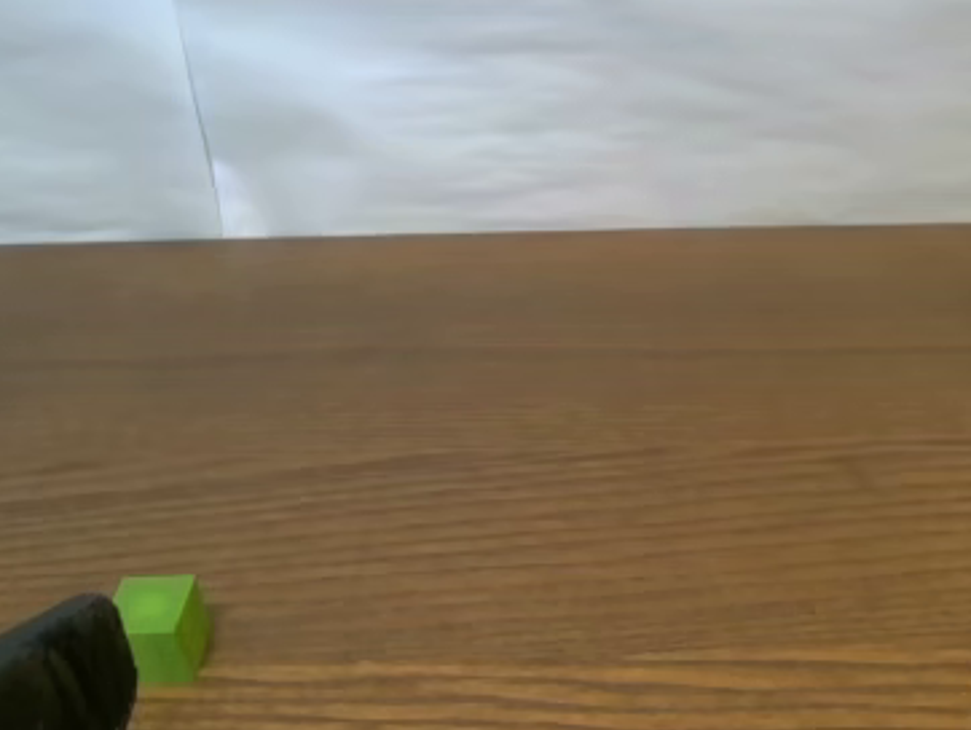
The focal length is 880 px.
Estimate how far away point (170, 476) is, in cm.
40.7
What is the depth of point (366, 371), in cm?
48.2
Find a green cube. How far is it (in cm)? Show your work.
Pixel: (167, 623)
Opposite edges: (151, 577), (185, 679)
Apparent span = sqrt((185 - 151)^2 + (679 - 577)^2) = 108 px
Real span ≈ 3.8 cm
Distance from the camera = focal length * real span / apparent span = 880 * 3.8 / 108 = 31.0 cm
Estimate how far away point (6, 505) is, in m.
0.390
